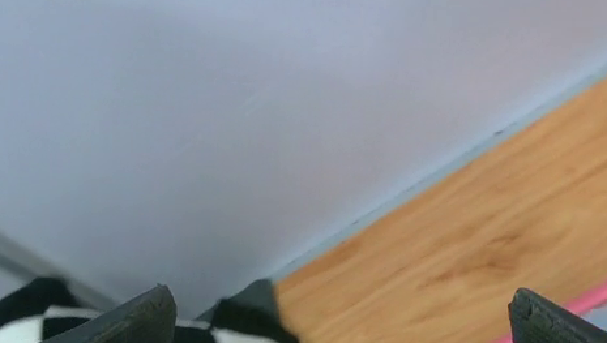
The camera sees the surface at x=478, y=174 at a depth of 71 cm.
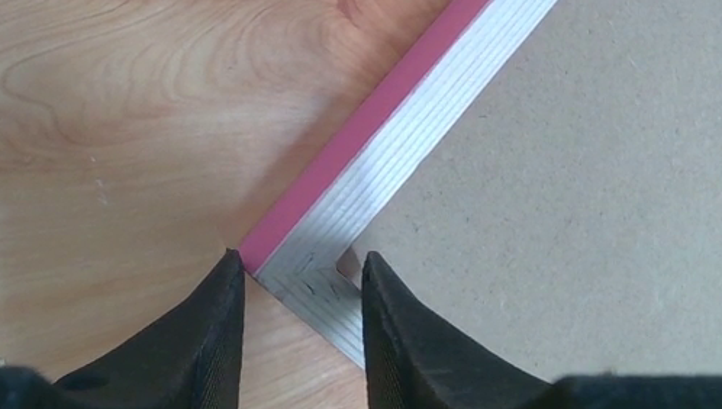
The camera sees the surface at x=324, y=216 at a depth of 15 cm.
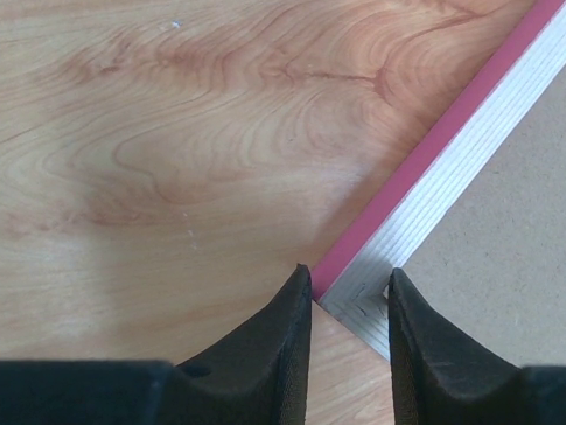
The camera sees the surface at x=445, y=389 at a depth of 6 cm.
